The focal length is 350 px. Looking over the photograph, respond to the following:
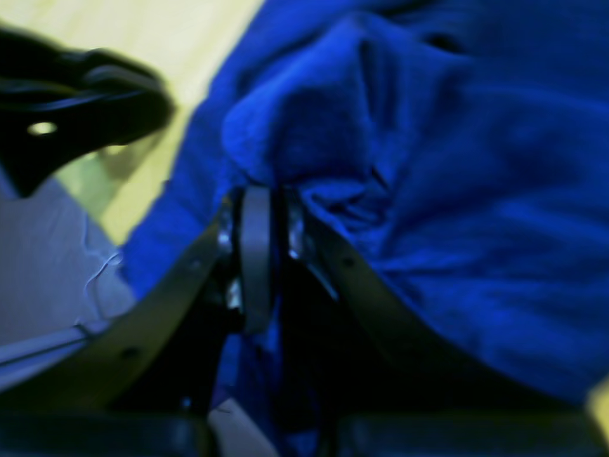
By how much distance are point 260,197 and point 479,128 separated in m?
0.08

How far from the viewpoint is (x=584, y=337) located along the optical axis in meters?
0.12

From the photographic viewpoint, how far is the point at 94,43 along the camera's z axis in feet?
0.69

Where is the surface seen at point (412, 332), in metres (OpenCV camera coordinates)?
(0.020, 0.019, 0.064)

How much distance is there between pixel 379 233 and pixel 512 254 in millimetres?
47

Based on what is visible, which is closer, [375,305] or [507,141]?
[375,305]

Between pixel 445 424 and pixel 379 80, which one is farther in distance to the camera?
pixel 379 80

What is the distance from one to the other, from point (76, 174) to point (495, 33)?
239 mm

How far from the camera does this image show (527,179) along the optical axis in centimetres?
12.4

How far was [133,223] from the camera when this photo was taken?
0.20 m

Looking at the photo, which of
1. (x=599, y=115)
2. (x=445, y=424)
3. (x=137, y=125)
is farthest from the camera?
(x=137, y=125)

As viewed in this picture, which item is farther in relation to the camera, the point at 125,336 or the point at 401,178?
the point at 401,178

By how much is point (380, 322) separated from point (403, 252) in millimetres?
75

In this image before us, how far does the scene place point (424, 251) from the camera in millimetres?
136

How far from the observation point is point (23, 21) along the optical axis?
0.23 meters

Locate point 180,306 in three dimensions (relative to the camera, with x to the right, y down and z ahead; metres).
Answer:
(-0.025, 0.015, 0.068)

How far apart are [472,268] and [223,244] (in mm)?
95

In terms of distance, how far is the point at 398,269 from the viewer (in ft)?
0.45

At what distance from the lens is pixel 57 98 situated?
0.15 meters

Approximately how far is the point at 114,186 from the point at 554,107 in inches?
8.66

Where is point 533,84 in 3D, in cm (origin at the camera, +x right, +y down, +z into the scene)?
(7.9, -4.9, 12.2)

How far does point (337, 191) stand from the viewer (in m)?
0.13

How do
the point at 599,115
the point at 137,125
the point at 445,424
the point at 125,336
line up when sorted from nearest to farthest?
the point at 445,424 → the point at 125,336 → the point at 599,115 → the point at 137,125
